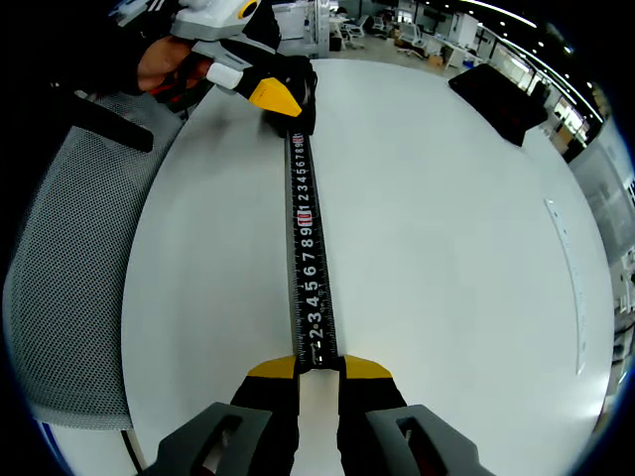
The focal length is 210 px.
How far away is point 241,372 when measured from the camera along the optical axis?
0.122 metres

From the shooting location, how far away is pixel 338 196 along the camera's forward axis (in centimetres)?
17.3

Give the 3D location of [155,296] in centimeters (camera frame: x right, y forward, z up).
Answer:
(-14.4, 14.2, -3.8)

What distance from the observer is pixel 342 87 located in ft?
0.836

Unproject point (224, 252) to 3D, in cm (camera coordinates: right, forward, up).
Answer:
(-7.5, 15.6, 0.0)

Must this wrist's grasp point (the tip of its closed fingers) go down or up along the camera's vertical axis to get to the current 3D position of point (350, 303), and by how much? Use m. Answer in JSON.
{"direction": "up", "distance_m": 0.026}

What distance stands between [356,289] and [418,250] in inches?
2.35

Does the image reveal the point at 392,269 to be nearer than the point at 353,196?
Yes

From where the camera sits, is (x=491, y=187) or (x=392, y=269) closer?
(x=392, y=269)

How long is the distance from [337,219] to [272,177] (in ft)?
0.249

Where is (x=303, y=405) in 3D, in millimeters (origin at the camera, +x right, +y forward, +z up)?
(-10, 113, -101)

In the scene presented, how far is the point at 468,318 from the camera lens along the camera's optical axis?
13.2cm

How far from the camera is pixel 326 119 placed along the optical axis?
22.0 cm

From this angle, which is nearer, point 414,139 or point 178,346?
point 178,346

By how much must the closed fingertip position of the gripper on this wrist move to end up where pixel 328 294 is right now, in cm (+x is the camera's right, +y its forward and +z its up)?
(0.2, -0.2, 3.7)

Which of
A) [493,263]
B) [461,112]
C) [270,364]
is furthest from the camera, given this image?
[461,112]

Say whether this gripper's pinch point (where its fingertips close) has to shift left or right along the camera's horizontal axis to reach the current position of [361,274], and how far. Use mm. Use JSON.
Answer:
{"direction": "right", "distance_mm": 26}

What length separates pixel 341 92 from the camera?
0.813 ft

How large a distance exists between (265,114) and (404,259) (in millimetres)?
249

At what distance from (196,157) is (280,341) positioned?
226mm

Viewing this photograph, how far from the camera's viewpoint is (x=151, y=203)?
0.593 feet

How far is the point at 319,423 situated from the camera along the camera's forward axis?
107mm

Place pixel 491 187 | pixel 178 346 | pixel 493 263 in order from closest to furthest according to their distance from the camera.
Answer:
1. pixel 178 346
2. pixel 493 263
3. pixel 491 187

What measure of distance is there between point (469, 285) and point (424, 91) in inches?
13.67

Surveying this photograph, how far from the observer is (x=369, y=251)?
0.154 meters

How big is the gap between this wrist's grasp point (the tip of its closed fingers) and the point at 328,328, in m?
0.021

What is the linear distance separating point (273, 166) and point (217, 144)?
0.313 feet
